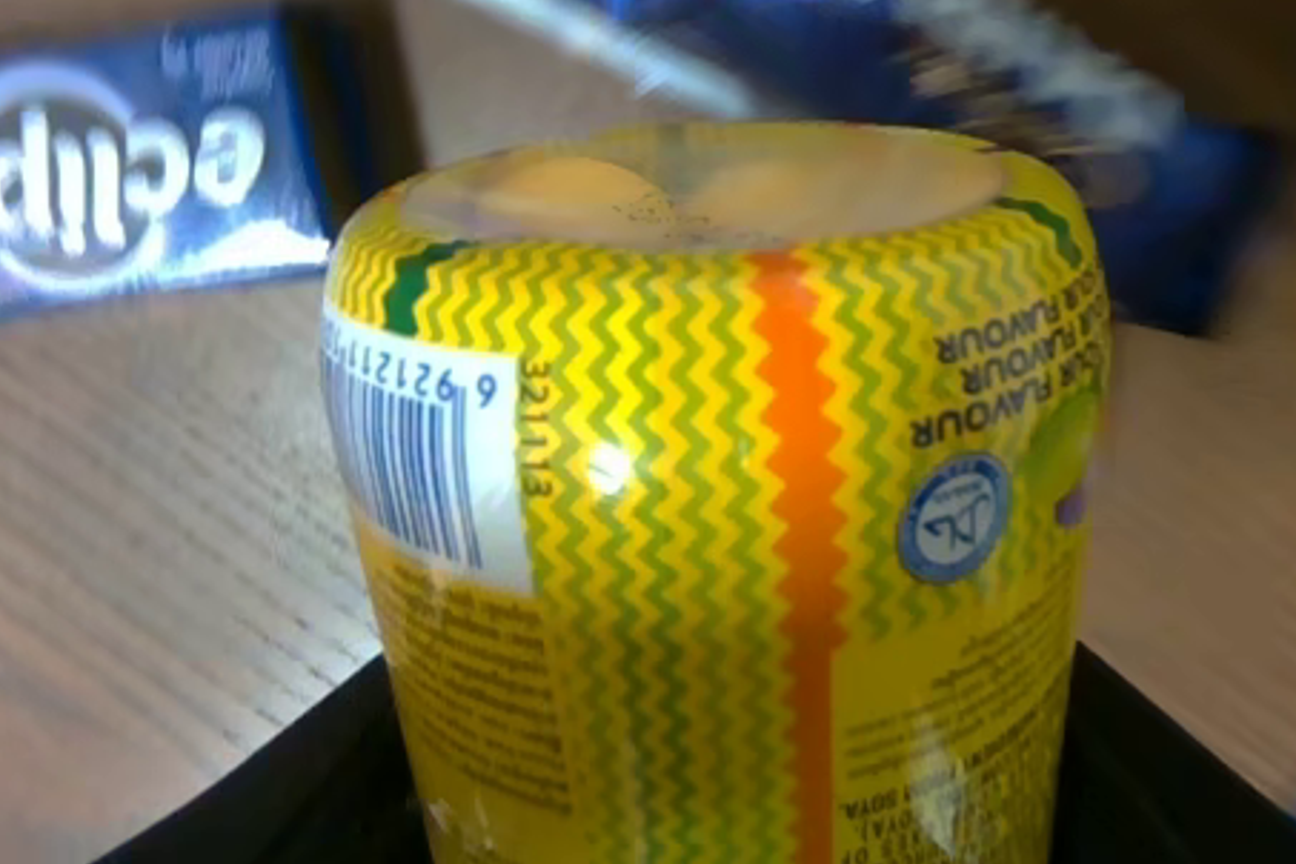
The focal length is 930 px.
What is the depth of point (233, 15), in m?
0.13
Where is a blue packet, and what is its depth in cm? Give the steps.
Pixel: (118, 164)
Endpoints: (64, 46), (103, 295)
Apparent size = √((103 − 64)² + (295 − 46)²) = 252 px
Physical size ≈ 3.5 cm
Distance = focal length × physical size / apparent size = 930 × 3.5 / 252 = 12.9 cm
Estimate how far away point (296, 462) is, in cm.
16.4
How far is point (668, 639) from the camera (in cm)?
5.4
